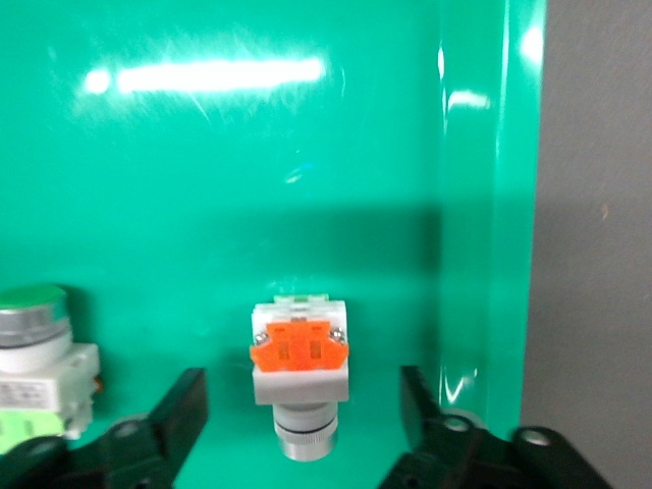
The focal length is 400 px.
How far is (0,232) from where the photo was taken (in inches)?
6.44

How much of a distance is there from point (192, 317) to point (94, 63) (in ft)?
0.354

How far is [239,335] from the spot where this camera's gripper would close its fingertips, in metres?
0.040

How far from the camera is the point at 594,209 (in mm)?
168

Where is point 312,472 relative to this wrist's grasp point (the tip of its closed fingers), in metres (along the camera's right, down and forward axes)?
(0.002, 0.049, 0.031)

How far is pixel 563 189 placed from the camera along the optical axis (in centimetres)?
16.6

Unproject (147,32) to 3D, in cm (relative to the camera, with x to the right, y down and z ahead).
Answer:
(-6.8, -8.1, 14.6)

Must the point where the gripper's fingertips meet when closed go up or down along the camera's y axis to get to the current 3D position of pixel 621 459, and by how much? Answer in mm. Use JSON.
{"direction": "down", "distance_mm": 45}

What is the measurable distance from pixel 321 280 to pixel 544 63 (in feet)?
0.409

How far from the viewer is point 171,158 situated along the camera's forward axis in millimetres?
158

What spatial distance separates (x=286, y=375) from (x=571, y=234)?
13.4 centimetres

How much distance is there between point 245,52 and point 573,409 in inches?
8.63

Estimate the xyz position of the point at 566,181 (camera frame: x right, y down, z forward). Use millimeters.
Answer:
(100, -28, 165)

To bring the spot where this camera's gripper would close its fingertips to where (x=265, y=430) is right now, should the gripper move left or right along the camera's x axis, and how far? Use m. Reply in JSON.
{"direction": "left", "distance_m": 0.020}

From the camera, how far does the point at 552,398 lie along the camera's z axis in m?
0.190

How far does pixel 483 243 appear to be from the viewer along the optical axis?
14.4 centimetres

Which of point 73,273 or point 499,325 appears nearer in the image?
point 499,325

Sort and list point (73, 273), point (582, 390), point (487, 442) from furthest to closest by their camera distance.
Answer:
point (582, 390) > point (73, 273) > point (487, 442)

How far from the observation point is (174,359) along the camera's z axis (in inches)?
7.05

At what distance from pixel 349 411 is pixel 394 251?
3.17 inches

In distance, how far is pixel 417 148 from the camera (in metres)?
0.158

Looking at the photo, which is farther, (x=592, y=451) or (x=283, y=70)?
(x=592, y=451)

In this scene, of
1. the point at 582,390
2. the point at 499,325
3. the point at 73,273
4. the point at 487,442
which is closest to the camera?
the point at 487,442

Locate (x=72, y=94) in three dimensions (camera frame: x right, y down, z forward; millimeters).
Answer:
(-99, -60, 151)

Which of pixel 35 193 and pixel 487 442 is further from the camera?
pixel 35 193

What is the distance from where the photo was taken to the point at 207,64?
0.491 feet

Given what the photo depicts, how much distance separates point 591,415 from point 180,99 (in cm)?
23.6
